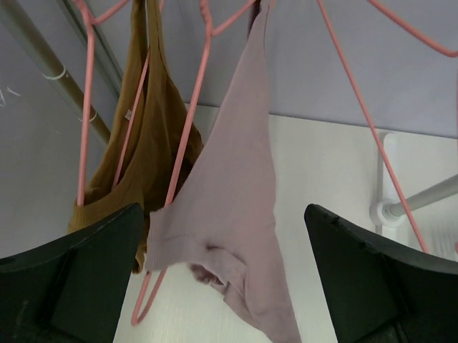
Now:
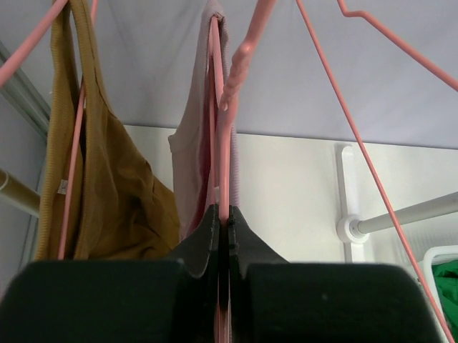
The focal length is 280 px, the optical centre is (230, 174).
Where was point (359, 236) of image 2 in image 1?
[392, 220]
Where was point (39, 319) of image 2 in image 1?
on the gripper
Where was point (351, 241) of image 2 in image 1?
[383, 224]
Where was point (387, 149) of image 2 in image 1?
[439, 142]
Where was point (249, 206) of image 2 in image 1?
[284, 180]
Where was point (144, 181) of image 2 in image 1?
[193, 146]
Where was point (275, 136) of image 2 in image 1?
[317, 121]
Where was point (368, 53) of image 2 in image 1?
[401, 33]
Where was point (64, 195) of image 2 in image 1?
[128, 120]
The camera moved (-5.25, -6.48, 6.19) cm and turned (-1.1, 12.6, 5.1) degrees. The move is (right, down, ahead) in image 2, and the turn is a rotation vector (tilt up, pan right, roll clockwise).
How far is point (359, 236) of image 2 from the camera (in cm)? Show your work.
Same point in image 1: (392, 220)
Lens distortion: small
Without the rotation = (392, 220) rotated by (1.1, -12.6, -5.1) degrees = (321, 200)
Disparity in x = 321 − 359 = -38 px
Pixels from centre = 321 − 230 = 91 px
Depth = (focal length × move right − pixels from centre × move ahead) ÷ disparity = (280 × (-5.25) − 91 × 6.19) ÷ (-38) = (-1470 − 563.29) ÷ (-38) = -2033.29 ÷ (-38) = 53.5 cm
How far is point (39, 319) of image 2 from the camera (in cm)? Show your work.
Same point in image 1: it moves with the camera, so can't triangulate
Depth ≈ 3.0 cm
